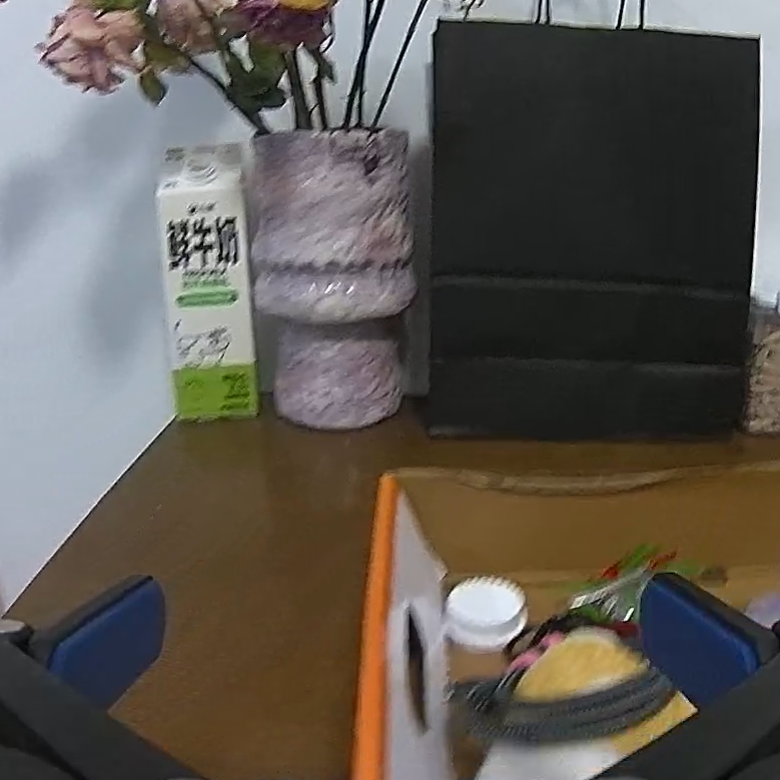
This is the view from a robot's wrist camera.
Compare the white cap at (x=485, y=609) and the milk carton at (x=200, y=179). Which is longer in real life?
the milk carton
Imagine someone sliding the black bag at (x=596, y=161) over to the milk carton at (x=200, y=179). Right or left, in the image?
left
To head to the white cap at (x=485, y=609), should the milk carton at (x=200, y=179) move down or up in the image?
down
Going by the photo, to move the milk carton at (x=200, y=179) to where the white cap at (x=485, y=609) is, would you go right or left?
right
Does the black bag at (x=596, y=161) lie closer to the camera than the white cap at (x=485, y=609), or farther from it?
farther
